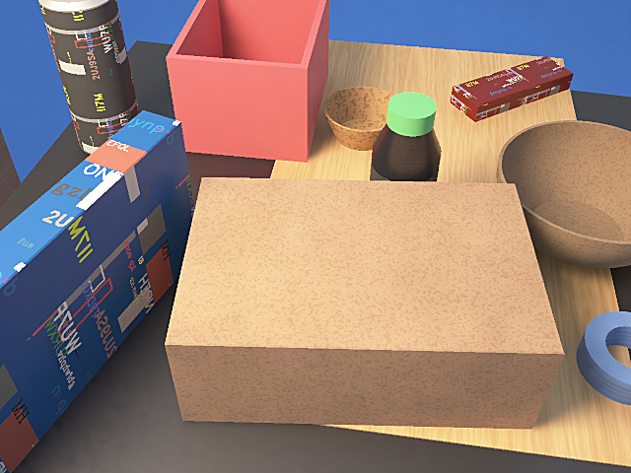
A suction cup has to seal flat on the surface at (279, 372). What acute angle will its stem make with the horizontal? 0 deg.
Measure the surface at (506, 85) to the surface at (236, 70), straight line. 25.4 cm.
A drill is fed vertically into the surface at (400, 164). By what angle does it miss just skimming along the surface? 23 deg.
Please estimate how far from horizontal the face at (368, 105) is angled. 66 deg.
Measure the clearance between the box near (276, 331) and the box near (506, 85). 17.1 cm.
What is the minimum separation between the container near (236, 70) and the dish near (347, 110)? 0.7 cm.
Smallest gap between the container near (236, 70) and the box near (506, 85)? 11.7 cm.
